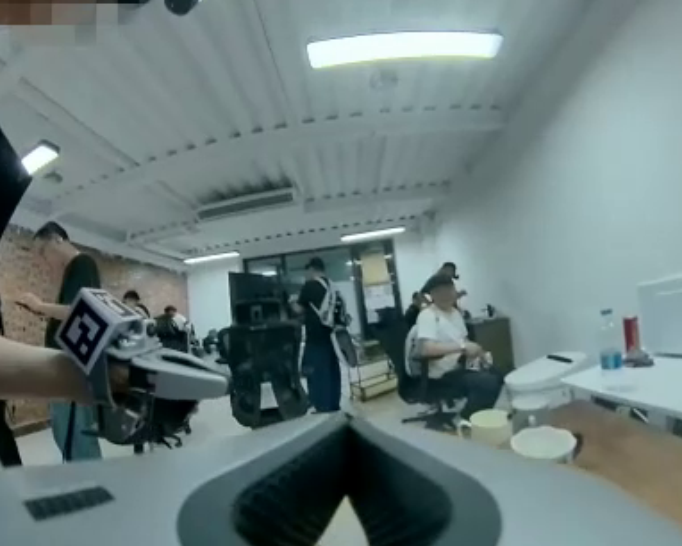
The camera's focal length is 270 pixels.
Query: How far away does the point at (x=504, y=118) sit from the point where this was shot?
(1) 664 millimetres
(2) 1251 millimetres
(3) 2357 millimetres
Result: 3
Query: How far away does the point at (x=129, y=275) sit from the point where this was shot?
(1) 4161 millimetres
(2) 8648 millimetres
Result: 1
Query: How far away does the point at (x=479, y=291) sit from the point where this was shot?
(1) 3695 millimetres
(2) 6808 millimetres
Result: 1
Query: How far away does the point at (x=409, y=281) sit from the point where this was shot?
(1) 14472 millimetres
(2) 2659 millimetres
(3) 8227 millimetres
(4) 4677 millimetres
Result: 4
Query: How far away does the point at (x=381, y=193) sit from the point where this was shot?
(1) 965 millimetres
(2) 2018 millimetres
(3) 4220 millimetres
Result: 3
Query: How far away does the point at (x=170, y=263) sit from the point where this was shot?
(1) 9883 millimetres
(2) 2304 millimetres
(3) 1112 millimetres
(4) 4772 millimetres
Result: 4
